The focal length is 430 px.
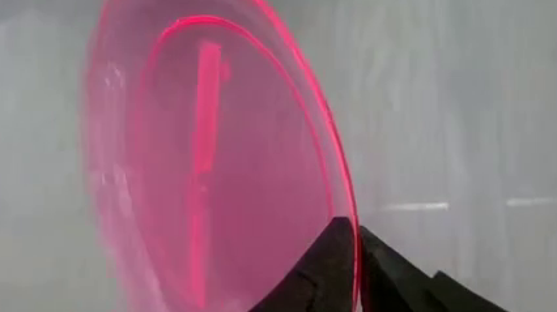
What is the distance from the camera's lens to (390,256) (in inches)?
3.16

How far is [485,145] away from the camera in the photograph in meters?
0.19

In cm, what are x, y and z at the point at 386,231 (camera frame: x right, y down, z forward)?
(5.0, 3.5, 19.4)

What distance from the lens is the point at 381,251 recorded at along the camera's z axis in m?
0.08

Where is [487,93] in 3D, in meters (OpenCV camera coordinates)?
(0.102, -0.031, 0.200)

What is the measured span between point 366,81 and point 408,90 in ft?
0.07

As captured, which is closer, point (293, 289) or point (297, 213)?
point (293, 289)

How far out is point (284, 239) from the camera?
14.3cm

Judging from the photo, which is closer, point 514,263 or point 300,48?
point 514,263

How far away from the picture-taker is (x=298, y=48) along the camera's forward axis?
22.9cm

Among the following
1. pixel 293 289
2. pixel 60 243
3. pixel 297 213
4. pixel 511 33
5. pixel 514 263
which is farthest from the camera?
pixel 60 243

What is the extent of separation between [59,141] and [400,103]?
7.44 inches

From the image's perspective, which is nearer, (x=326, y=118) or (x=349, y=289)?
(x=349, y=289)

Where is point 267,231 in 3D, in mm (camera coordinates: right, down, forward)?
(-4, 26, 147)

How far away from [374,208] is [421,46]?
8.7 centimetres

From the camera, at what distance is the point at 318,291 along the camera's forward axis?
0.07 metres

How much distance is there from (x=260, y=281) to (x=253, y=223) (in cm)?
2.0

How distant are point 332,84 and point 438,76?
5.3 centimetres

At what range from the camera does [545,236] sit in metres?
0.18

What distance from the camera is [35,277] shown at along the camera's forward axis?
228 millimetres

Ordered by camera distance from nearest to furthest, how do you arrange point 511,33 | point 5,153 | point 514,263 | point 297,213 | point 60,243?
point 297,213
point 514,263
point 511,33
point 60,243
point 5,153

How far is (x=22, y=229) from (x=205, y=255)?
133mm

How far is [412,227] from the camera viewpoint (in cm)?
19.2
